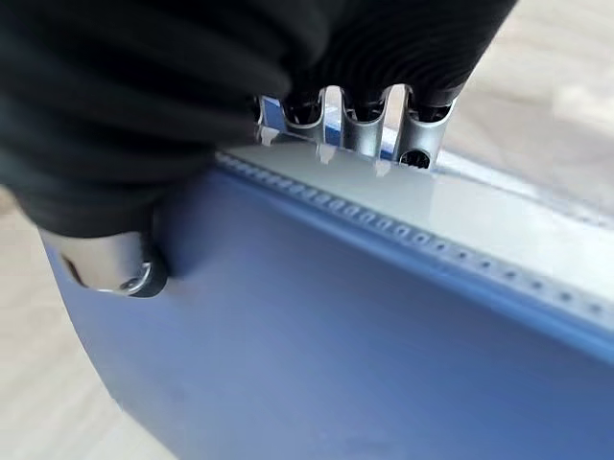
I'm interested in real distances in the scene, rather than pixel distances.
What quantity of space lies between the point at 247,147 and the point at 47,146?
0.041m

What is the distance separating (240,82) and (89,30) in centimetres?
2.4

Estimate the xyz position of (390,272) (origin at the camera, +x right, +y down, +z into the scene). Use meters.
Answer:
(0.021, 0.007, 0.065)

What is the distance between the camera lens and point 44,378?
237mm

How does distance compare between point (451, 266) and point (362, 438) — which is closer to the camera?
point (451, 266)

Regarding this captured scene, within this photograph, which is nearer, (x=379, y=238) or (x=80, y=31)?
(x=80, y=31)

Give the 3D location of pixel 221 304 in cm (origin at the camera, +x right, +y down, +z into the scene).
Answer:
(-2.3, 2.0, 9.5)

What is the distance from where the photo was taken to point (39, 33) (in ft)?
0.130

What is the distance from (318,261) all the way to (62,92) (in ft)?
0.181

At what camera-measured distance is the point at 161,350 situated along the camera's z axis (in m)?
0.128

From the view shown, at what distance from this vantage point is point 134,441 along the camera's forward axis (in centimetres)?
21.0

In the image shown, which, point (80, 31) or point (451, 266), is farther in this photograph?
point (451, 266)

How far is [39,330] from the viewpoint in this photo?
0.259 metres

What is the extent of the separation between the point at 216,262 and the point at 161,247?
2.0cm

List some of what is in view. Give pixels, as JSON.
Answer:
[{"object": "blue folder", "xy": [317, 335]}]

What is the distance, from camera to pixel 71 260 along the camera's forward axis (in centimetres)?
8.2

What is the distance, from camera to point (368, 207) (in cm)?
6.4

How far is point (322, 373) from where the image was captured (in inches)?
3.36
